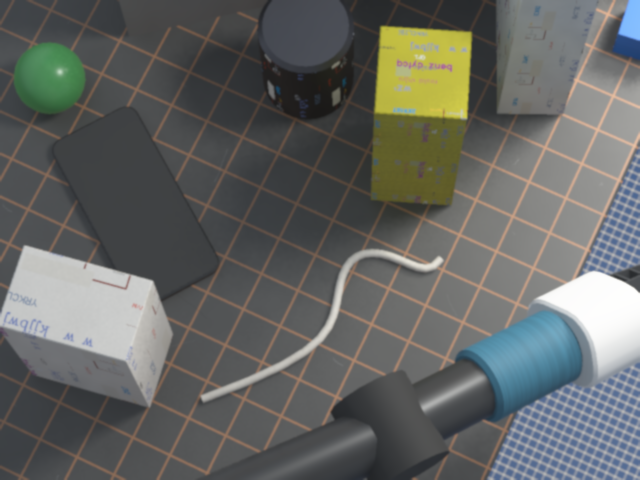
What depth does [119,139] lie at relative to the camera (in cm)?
152.6

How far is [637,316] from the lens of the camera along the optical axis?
1267 mm

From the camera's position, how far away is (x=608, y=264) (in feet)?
7.454

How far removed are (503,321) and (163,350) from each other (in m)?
0.267

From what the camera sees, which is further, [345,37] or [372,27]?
[372,27]

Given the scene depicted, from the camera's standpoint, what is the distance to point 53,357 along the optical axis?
54.41 inches

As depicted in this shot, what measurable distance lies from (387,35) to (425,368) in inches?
11.13

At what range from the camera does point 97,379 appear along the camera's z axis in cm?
141.8

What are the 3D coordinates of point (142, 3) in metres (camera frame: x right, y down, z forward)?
(-0.141, -0.188, 1.505)

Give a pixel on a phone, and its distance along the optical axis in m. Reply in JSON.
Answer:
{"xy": [135, 203], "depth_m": 1.511}

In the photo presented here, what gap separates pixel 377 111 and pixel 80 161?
1.003 ft

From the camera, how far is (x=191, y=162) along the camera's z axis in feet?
5.015

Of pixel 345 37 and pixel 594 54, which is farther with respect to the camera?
pixel 594 54

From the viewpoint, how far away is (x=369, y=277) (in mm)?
1499

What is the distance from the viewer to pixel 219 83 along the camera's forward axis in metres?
1.547

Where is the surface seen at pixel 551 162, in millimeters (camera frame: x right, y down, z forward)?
(186, -62, 1524)

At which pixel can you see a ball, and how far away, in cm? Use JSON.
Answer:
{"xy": [49, 78], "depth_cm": 149.2}

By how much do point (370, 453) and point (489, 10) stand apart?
504mm
